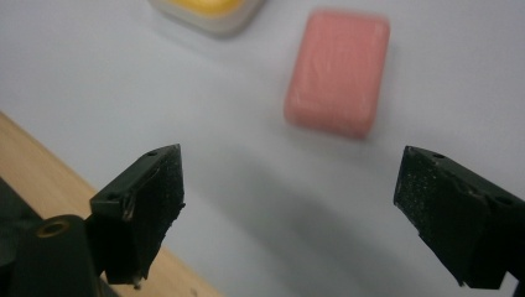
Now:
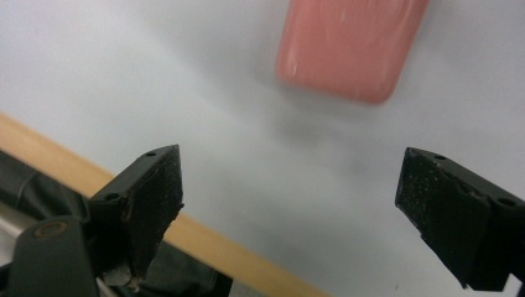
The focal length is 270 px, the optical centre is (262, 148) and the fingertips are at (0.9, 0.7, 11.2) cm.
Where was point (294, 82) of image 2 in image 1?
[298, 111]
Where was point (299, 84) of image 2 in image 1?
[301, 113]
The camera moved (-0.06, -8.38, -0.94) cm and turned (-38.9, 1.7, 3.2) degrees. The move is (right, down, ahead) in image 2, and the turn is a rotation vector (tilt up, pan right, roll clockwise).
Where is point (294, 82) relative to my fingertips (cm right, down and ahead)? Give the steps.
In image 1: (298, 111)
Lens distortion: small
With the camera's turn undone = (298, 111) rotated by (38.9, -1.7, -3.2) degrees = (294, -141)
Disparity in y = -141 − 82 = -223 px
Pixels from centre = -141 − 148 = -289 px
Depth = (focal length × move down − pixels from centre × move ahead) ÷ disparity = (270 × (-8.38) − (-289) × (-0.94)) ÷ (-223) = (-2262.6 − 271.66) ÷ (-223) = -2534.26 ÷ (-223) = 11.4 cm
Right of the camera = (x − centre x) × depth ÷ focal length = (294 − 262) × 11.4 ÷ 270 = 1.4 cm
Down from the camera = (y − centre y) × depth ÷ focal length = (82 − 148) × 11.4 ÷ 270 = -2.8 cm
From the fingertips = (right, down, depth) − fingertips = (1.4, -2.8, 11.4) − (0.9, 0.7, 11.2) = (0.5, -3.5, 0.2) cm
Is that point where the fingertips would close? no
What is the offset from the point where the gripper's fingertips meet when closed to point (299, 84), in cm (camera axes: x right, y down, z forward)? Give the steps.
In image 1: (301, 113)
Lens distortion: small
With the camera's turn undone = (301, 113) rotated by (38.9, -1.7, -3.2) degrees = (298, -137)
Disparity in y = -137 − 84 = -221 px
Pixels from centre = -137 − 148 = -285 px
Depth = (focal length × move down − pixels from centre × move ahead) ÷ disparity = (270 × (-8.38) − (-285) × (-0.94)) ÷ (-221) = (-2262.6 − 267.9) ÷ (-221) = -2530.5 ÷ (-221) = 11.5 cm
Right of the camera = (x − centre x) × depth ÷ focal length = (299 − 262) × 11.5 ÷ 270 = 1.6 cm
Down from the camera = (y − centre y) × depth ÷ focal length = (84 − 148) × 11.5 ÷ 270 = -2.7 cm
From the fingertips = (right, down, depth) − fingertips = (1.6, -2.7, 11.5) − (0.9, 0.7, 11.2) = (0.7, -3.4, 0.3) cm
Is that point where the fingertips would close? no
